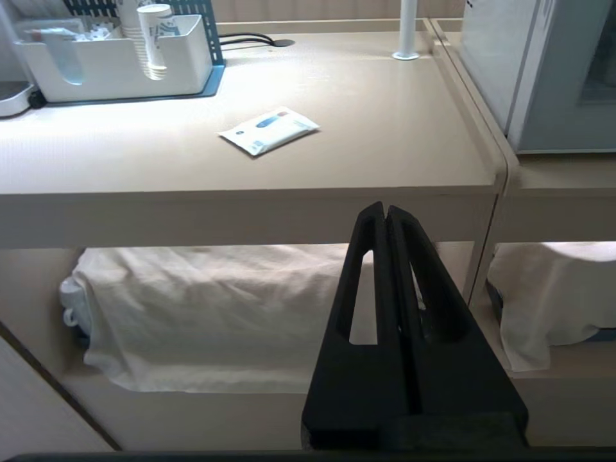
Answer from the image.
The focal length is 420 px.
- In this picture, how far from the camera is the spot at 516,31?
Options: 52.8 cm | 179.9 cm | 79.4 cm | 119.6 cm
- 52.8 cm
- Tell me which of the spot at 537,117 and the spot at 70,280 is more distant from the lens.
Options: the spot at 70,280 | the spot at 537,117
- the spot at 70,280
- Taking the spot at 65,99 as the reference, how far behind it is the spot at 119,340 in depth?
Options: 13.7 cm | 6.9 cm
- 13.7 cm
- So how far away from us is the spot at 51,289 in this picture?
Options: 175.6 cm | 89.3 cm
- 89.3 cm
